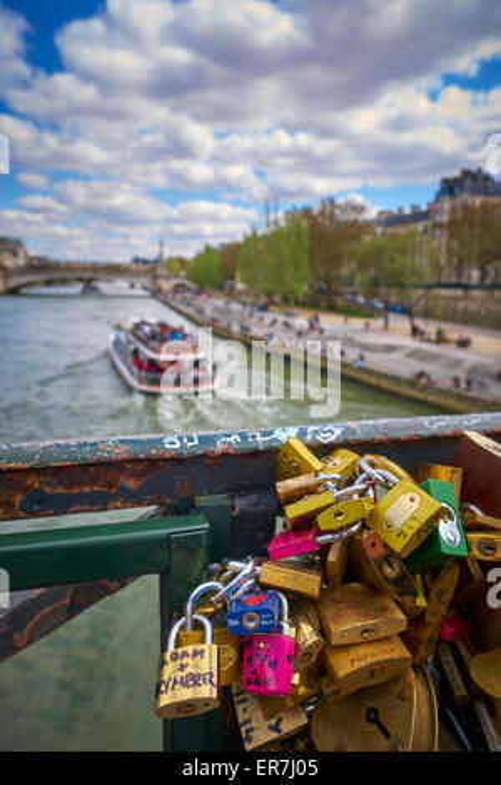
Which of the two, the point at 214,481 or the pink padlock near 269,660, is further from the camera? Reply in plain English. Of the point at 214,481 and the pink padlock near 269,660, the one sitting further away is the point at 214,481.
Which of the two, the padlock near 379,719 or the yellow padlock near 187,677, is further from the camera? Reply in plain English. Of the padlock near 379,719 and the yellow padlock near 187,677, the one sitting further away is the padlock.
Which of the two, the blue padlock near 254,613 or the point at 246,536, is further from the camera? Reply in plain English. Of the blue padlock near 254,613 and the point at 246,536, the one sitting further away is the point at 246,536.
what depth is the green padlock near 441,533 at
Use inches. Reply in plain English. From where the picture was taken, the green padlock near 441,533 is about 12.8 in away.
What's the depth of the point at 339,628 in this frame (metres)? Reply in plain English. The depth of the point at 339,628 is 0.324 m.
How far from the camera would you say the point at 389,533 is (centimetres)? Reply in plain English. From the lens, the point at 389,533 is about 32.7 cm away.
